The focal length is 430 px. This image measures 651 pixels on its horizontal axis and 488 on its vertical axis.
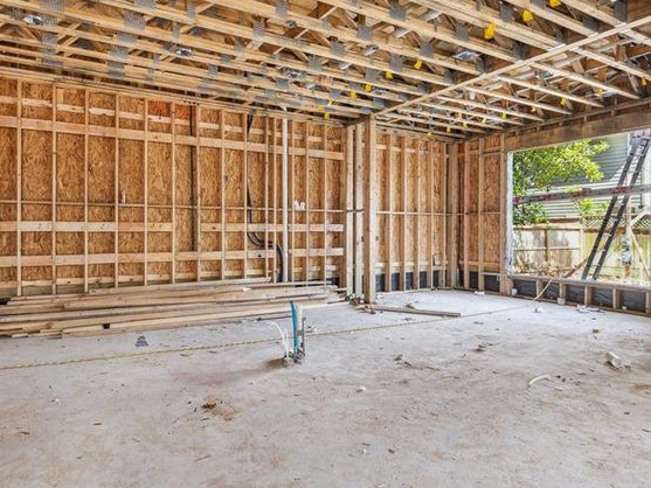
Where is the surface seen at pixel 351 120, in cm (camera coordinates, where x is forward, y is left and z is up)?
(935, -51, 273)

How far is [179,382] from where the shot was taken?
166 inches

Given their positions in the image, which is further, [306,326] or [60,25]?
[306,326]

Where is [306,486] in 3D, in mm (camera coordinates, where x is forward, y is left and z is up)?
(2560, 128, -1407)

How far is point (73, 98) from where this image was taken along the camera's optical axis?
22.1ft

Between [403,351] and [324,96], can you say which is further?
[324,96]

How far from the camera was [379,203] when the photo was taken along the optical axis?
423 inches

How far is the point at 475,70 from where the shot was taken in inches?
258

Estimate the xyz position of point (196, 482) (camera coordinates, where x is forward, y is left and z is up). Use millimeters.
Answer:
(2537, 778, -1412)

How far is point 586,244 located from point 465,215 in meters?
4.95

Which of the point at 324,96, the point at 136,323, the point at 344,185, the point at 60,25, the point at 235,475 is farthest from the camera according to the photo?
the point at 344,185

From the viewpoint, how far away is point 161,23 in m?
5.15

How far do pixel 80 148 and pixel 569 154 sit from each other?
39.7 ft

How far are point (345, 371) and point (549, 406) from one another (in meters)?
1.88

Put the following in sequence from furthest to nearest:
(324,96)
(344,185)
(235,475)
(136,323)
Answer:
(344,185), (324,96), (136,323), (235,475)

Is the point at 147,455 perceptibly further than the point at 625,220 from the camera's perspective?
No

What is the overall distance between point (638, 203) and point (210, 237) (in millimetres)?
11669

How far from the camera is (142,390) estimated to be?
13.0 feet

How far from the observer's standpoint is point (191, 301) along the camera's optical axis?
7.18m

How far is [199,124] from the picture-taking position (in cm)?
787

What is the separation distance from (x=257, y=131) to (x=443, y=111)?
395 centimetres

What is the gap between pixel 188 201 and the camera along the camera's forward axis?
26.1ft

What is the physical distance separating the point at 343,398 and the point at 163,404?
1.59 metres
